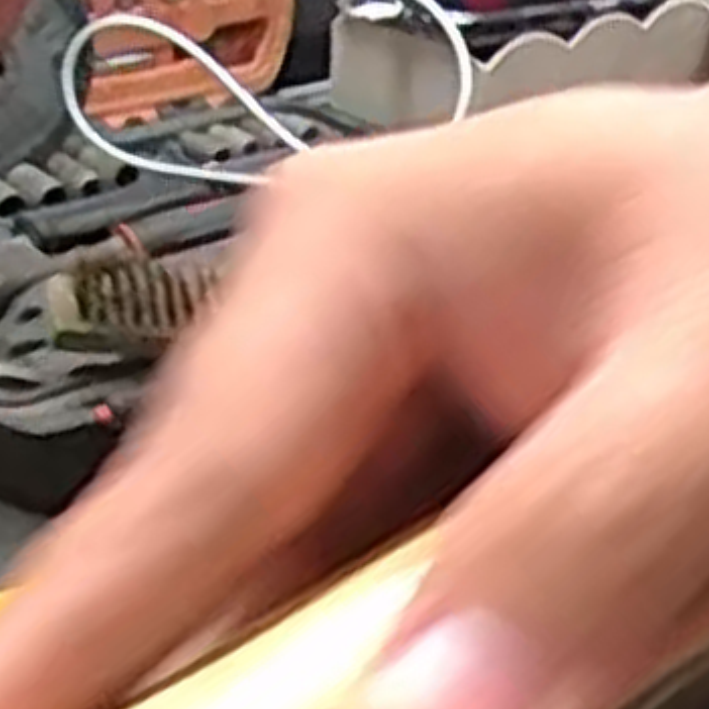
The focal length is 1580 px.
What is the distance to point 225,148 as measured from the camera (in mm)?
613

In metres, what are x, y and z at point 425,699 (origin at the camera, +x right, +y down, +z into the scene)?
(0.006, 0.031, 0.146)

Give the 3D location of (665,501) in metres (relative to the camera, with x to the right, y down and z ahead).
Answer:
(0.029, 0.014, 0.151)

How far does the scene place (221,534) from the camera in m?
0.161

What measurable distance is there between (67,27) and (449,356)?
1.369 feet

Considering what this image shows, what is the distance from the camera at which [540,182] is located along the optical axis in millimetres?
178

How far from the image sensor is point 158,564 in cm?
15.7

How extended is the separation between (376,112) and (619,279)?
48.1 centimetres

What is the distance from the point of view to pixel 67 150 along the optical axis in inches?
22.96

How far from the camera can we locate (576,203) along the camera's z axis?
0.581ft

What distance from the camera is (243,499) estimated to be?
16.3 centimetres

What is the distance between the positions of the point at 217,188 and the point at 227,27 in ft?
0.358

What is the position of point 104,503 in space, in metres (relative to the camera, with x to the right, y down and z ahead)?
(-0.025, 0.015, 0.161)

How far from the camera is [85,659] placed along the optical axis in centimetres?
15.3

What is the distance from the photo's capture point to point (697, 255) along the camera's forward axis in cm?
17.3

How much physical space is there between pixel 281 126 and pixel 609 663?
50.8 cm
